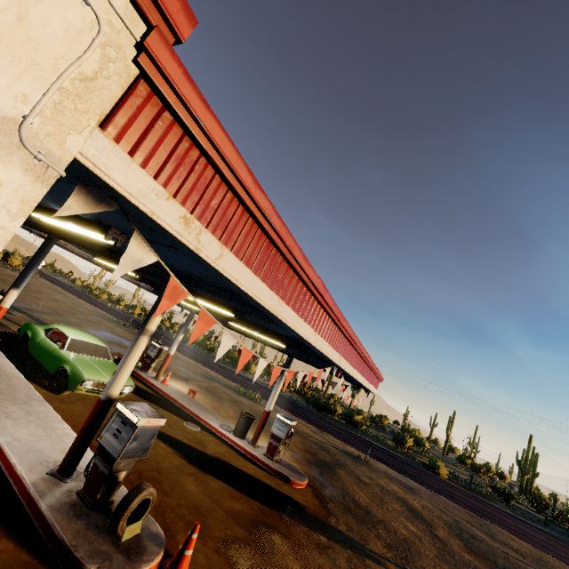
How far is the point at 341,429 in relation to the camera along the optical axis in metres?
25.2

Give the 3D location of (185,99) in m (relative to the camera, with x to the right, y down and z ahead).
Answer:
(-0.59, -1.10, 1.68)

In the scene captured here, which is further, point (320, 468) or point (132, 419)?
point (320, 468)

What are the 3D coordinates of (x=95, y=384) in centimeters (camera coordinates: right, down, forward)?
(-568, 300, 855)

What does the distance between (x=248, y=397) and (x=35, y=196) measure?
21.4 metres

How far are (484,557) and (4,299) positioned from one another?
1866cm

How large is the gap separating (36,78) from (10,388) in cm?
892

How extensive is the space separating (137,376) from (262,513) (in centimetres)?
967

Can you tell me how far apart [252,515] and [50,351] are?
26.0 feet

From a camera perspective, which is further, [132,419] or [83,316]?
[83,316]

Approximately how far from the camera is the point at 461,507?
1578 cm

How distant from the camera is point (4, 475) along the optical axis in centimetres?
474

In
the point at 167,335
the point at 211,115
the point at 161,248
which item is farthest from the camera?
the point at 167,335

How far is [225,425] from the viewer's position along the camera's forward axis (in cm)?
1189

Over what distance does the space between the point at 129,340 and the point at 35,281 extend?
2445 centimetres

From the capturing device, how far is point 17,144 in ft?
3.94

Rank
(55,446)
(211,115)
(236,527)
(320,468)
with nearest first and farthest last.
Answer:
(211,115), (55,446), (236,527), (320,468)

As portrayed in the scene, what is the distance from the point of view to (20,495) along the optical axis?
4.46m

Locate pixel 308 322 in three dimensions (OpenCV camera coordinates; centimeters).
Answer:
(36, 57, 430)

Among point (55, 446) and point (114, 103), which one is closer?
point (114, 103)

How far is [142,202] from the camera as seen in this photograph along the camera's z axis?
67.3 inches

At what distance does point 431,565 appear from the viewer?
8344 millimetres

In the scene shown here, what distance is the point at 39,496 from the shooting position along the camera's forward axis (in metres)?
4.38
